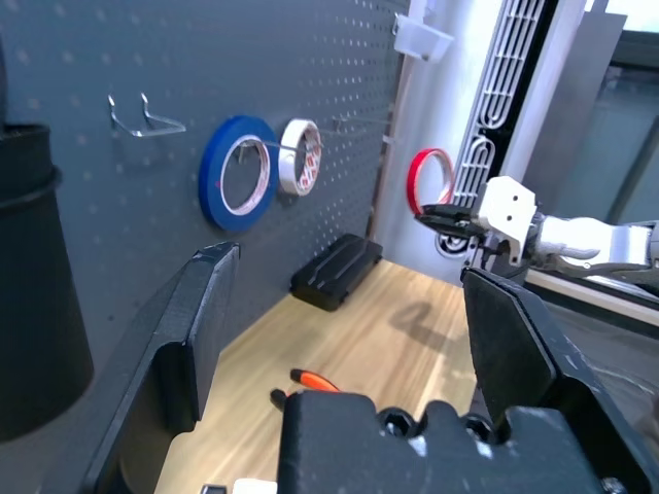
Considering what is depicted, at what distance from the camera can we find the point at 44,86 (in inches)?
9.37

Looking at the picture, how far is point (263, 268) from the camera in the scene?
49.5 centimetres

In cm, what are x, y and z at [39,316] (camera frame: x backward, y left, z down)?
(-16.2, 11.6, 2.7)

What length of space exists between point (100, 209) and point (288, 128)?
0.23m

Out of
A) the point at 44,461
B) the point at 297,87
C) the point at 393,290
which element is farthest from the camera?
the point at 393,290

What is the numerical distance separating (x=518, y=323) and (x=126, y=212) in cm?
29.3

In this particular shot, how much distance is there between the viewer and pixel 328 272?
0.62m

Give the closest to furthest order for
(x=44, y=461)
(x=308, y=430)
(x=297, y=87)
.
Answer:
(x=308, y=430)
(x=44, y=461)
(x=297, y=87)

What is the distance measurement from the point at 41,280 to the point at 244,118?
0.27 metres

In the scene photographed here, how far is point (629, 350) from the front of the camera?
1.50 metres

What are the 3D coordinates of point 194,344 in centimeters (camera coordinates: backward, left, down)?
(-8.6, 2.8, 2.0)

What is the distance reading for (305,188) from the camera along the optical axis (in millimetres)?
503

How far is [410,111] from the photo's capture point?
836 millimetres

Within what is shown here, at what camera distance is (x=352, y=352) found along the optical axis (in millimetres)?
516

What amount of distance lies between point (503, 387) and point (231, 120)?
13.63 inches

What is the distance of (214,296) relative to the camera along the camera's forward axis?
0.10 meters

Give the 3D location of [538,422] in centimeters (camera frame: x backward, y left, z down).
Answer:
(-6.7, -3.5, 2.9)

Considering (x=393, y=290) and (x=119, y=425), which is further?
(x=393, y=290)

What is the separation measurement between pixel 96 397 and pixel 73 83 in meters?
0.25

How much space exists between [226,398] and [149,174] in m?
0.26

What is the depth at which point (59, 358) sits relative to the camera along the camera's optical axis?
6.88 inches

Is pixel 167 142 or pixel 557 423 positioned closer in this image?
pixel 557 423
